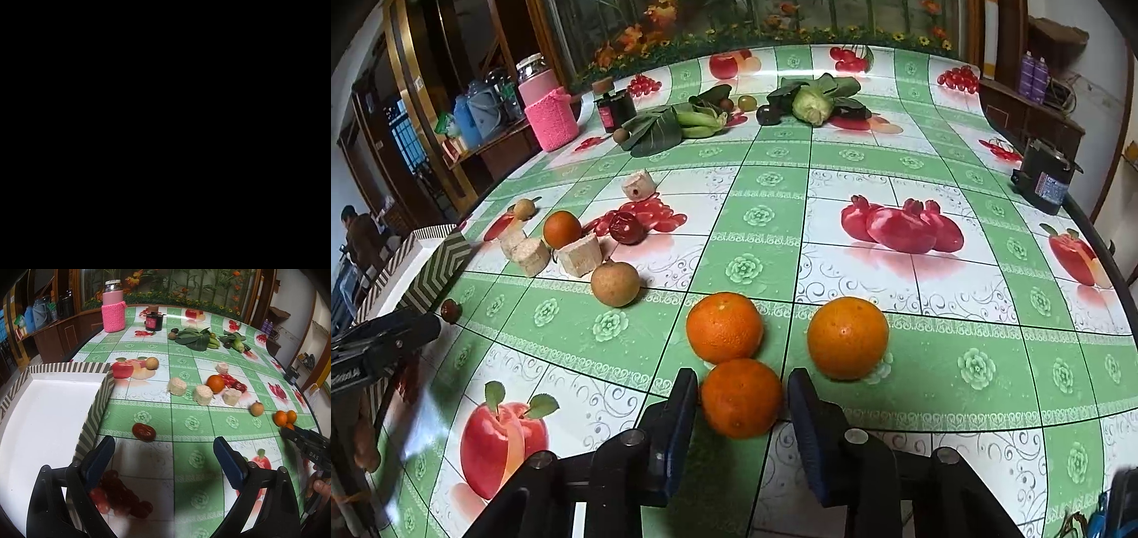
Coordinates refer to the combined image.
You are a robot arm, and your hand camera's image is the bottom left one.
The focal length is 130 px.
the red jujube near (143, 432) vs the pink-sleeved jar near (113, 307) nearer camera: red jujube
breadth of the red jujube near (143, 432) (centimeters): 2
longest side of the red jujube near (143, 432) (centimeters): 3
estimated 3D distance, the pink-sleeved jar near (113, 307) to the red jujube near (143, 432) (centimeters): 38
